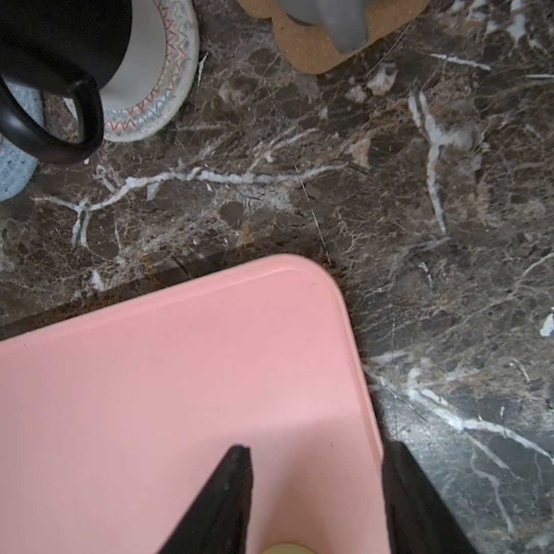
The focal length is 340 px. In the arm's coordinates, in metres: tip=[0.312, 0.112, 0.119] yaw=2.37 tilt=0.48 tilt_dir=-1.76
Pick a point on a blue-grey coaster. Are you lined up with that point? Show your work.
Blue-grey coaster: pixel (0, 176)
Spot straight below the gripper: (365, 345)
Error right in the image ≈ -0.262 m
Error up in the image ≈ 0.101 m
Image right, in the arm's axes = (cos(yaw), sin(yaw)) = (cos(2.37), sin(2.37)) = (-0.717, 0.697)
Image up, in the arm's axes = (-sin(yaw), cos(yaw)) = (-0.697, -0.717)
Move = error right × image right + error up × image up = -0.262 × (-0.717, 0.697) + 0.101 × (-0.697, -0.717) = (0.117, -0.255) m
Goal = tip + move = (0.312, 0.112) + (0.117, -0.255) = (0.429, -0.143) m
Distance to move = √(0.117² + (-0.255)²) = 0.281 m
Lined up (within 0.02 m)? 0.281 ≥ 0.02, so no
